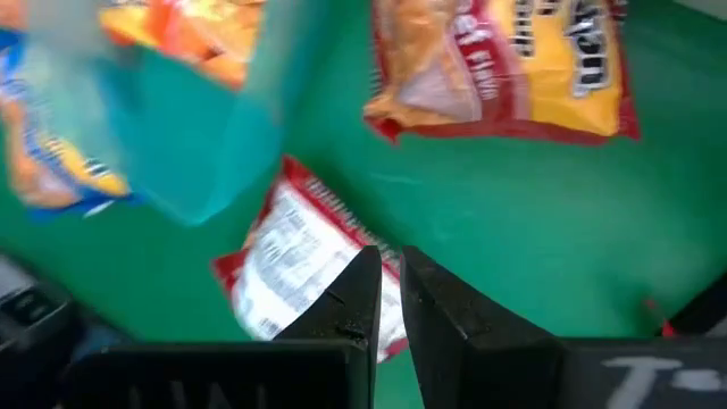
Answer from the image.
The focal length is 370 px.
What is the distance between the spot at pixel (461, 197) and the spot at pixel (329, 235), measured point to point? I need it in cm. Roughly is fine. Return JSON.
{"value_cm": 8}
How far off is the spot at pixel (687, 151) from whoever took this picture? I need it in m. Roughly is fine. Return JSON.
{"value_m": 0.16}
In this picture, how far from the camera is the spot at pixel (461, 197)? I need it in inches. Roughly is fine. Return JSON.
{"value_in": 8}
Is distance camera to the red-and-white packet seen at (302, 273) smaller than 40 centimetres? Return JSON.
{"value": true}
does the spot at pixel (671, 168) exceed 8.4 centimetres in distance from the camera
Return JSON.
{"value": true}
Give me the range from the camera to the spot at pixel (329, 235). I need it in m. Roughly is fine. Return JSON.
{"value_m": 0.20}
